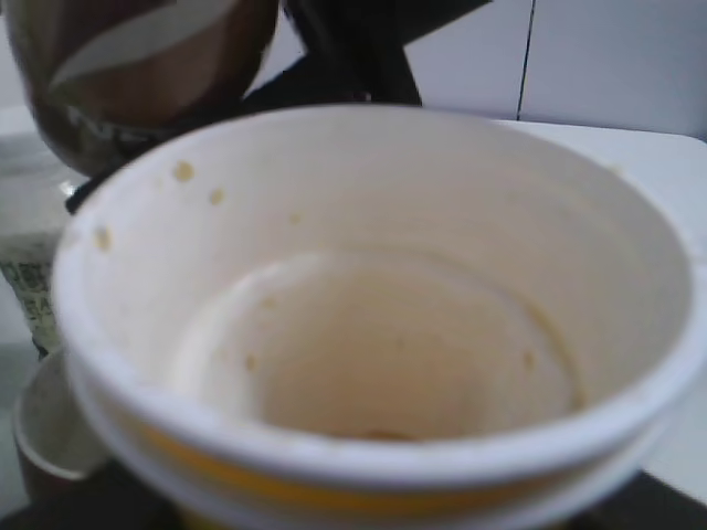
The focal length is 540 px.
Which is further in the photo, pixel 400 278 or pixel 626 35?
pixel 626 35

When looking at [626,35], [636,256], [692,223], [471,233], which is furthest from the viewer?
[626,35]

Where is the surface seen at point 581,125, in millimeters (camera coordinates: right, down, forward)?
(258, -137, 618)

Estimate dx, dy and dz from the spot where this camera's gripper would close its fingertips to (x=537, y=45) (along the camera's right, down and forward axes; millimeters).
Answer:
(197, -253, 474)

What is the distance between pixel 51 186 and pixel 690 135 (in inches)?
23.92

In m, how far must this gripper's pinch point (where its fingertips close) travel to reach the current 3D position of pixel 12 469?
0.217

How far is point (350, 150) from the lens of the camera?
92 mm

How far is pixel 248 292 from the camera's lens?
0.303ft

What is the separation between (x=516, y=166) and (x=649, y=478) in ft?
0.155

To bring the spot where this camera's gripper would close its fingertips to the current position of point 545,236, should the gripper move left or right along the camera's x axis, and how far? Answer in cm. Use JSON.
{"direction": "right", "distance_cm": 2.7}

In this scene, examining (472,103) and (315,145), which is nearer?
(315,145)

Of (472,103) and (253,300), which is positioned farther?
(472,103)

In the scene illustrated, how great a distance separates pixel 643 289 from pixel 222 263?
0.198 ft

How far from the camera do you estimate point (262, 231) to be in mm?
91

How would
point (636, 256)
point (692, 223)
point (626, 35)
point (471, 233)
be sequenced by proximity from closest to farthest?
point (636, 256), point (471, 233), point (692, 223), point (626, 35)

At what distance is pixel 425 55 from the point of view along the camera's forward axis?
2.093 feet

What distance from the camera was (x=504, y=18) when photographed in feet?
1.936

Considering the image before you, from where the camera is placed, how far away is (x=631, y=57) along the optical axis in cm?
56.7

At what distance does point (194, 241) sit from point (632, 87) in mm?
616

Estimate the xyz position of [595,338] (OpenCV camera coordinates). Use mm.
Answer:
(34, 13, 77)

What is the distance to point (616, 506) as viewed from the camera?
2.54 inches

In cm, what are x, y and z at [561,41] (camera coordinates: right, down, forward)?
(22.1, -21.9, 58.3)

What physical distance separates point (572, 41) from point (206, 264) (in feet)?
1.962

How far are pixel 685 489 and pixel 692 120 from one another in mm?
467

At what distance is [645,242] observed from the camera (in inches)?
2.77

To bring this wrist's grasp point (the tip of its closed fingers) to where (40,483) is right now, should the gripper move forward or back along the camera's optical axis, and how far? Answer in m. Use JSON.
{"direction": "forward", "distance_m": 0.039}

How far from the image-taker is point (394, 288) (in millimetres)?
101
